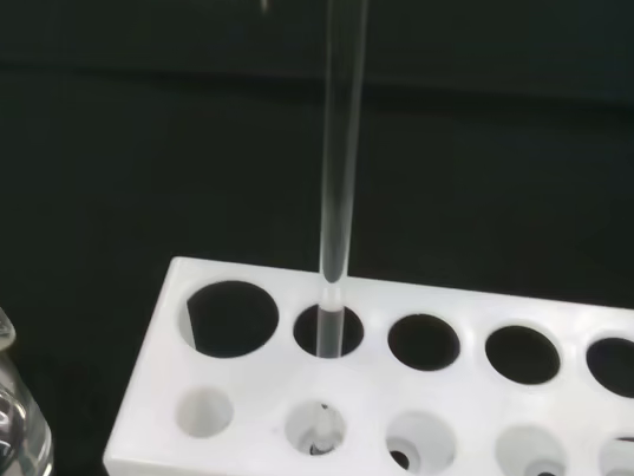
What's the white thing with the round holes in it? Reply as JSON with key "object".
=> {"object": "test tube rack"}
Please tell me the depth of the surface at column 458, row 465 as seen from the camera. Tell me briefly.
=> Roughly 0.187 metres from the viewpoint.
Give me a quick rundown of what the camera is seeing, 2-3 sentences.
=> A white test tube rack with round holes sits on a dark surface, running off the right side of the frame. A clear tube stands upright in one of the holes near the left end. Part of a clear, shiny glass-like object shows at the lower left edge.
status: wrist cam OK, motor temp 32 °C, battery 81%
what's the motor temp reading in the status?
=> 32 °C
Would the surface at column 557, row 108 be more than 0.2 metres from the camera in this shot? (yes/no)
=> yes
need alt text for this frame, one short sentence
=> A clear tube standing in a white test tube rack against a dark background.
